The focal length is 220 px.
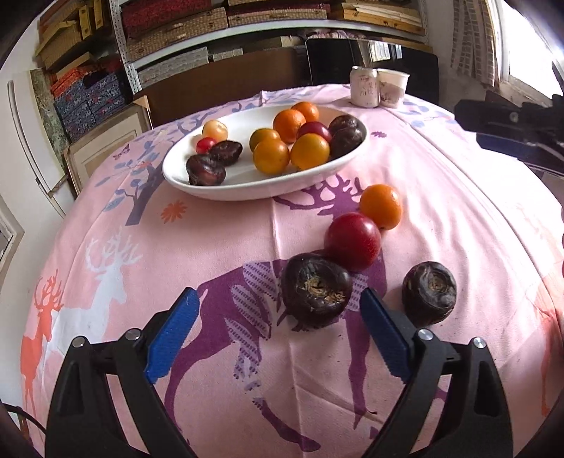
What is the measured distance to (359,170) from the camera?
221 millimetres

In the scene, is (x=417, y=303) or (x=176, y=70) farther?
(x=176, y=70)

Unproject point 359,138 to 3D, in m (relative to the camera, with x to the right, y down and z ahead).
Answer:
(0.079, -0.092, 0.191)

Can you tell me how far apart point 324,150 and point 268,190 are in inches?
2.83

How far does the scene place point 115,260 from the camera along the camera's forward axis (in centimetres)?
17.8

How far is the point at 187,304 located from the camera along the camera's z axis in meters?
0.10

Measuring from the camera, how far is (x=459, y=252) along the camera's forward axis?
134mm

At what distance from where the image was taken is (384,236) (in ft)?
0.52

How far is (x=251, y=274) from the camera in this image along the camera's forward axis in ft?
0.50

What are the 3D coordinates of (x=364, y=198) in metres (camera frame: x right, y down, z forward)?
(0.065, -0.025, 0.156)

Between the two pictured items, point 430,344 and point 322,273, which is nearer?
point 430,344

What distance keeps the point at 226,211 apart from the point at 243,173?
5.5cm

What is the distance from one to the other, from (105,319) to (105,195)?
0.798 feet

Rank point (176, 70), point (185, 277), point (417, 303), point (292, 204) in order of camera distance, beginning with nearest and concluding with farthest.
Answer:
point (417, 303)
point (185, 277)
point (292, 204)
point (176, 70)

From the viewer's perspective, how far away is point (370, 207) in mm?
151

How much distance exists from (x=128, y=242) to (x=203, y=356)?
15.5 cm

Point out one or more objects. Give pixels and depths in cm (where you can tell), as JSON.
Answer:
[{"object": "cherry tomato", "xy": [205, 144], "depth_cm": 26.2}, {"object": "white plate", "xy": [247, 185], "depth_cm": 16.0}, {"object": "dark water chestnut", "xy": [316, 289]}, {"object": "tabletop", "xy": [219, 240], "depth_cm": 17.8}, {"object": "red plum", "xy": [353, 241], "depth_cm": 12.7}, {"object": "orange", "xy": [381, 206], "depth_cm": 14.6}]

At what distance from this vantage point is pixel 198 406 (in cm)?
9.1
